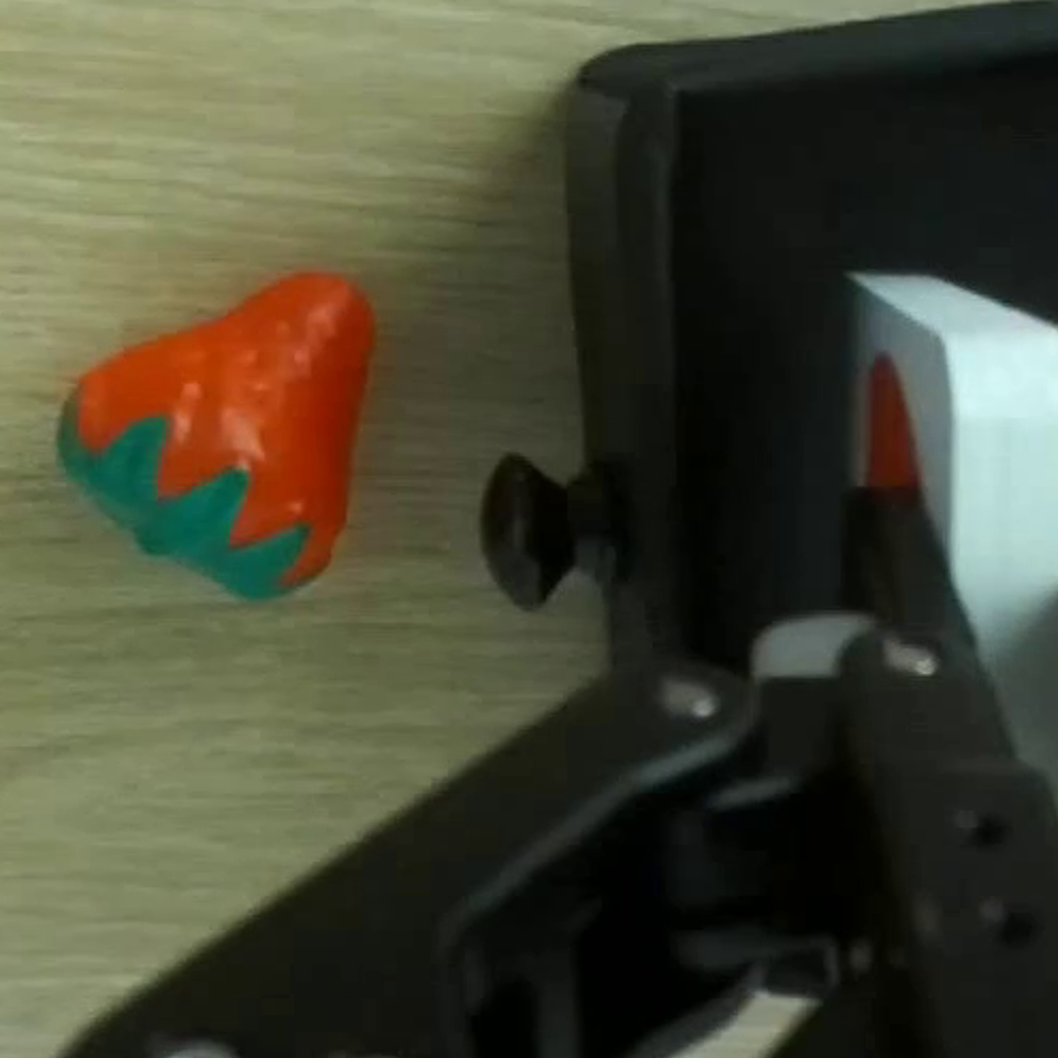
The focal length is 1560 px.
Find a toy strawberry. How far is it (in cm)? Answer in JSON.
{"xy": [244, 425], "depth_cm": 22.2}
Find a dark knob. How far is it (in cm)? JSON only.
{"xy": [530, 530], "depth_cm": 23.1}
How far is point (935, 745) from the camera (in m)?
0.112
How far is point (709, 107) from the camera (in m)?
0.250
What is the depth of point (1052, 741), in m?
0.155
